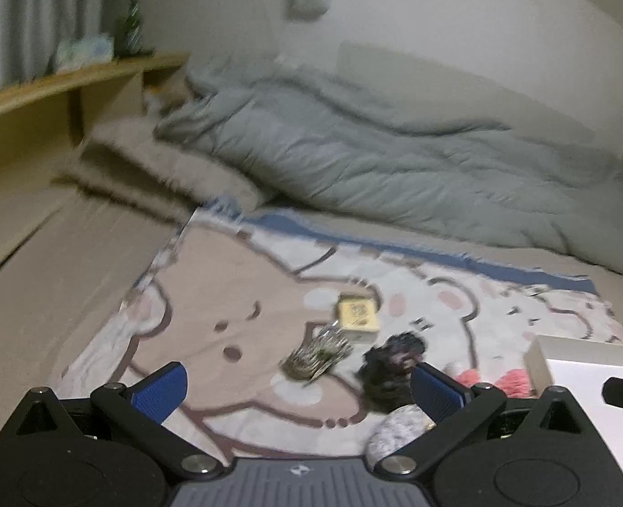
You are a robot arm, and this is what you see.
Going by depth from the camera, is the point at 475,452 the nearer one relative to the point at 175,120?
Yes.
Is the point at 334,371 out past 11 inches from the camera?
Yes.
Is the point at 79,355 more remote from the camera than the point at 372,83?
No.
Estimate depth: the point at 188,59.
42.8 inches.
